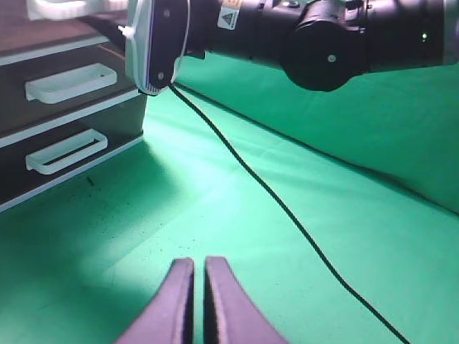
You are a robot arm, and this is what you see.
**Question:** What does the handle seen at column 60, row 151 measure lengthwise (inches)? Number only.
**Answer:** 4.1

